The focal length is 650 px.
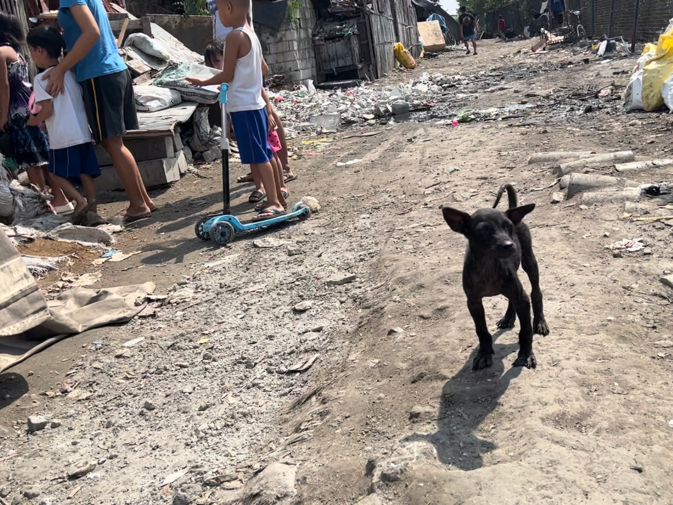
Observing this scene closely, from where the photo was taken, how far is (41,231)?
597 cm

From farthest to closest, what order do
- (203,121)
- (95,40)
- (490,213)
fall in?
(203,121)
(95,40)
(490,213)

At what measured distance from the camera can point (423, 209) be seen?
548 centimetres

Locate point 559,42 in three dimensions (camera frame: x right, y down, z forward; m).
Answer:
(8.35, -7.86, 24.45)

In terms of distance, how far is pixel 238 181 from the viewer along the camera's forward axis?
7582mm

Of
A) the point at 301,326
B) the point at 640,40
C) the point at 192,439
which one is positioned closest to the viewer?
the point at 192,439

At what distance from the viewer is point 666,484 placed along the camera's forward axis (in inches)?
79.1

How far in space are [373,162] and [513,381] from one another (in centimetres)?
567

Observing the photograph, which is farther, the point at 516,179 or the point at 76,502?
the point at 516,179

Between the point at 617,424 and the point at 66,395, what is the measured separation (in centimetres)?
279

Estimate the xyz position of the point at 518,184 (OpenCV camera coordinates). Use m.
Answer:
(1.60, -0.59, 5.74)

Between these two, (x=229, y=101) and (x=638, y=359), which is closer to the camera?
(x=638, y=359)

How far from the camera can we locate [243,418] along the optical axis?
10.3 ft

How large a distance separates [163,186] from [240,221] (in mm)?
2251

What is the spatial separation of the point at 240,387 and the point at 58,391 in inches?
41.7

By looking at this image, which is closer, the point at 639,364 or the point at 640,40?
the point at 639,364

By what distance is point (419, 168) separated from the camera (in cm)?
701

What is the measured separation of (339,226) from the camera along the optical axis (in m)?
5.61

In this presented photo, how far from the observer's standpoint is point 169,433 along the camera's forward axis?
10.3 ft

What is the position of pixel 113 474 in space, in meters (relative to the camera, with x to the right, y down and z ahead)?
(-1.00, 0.99, 2.91)

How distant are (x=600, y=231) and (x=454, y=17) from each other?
5115 centimetres

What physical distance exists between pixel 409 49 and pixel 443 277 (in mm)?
23855

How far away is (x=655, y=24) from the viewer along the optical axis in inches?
628
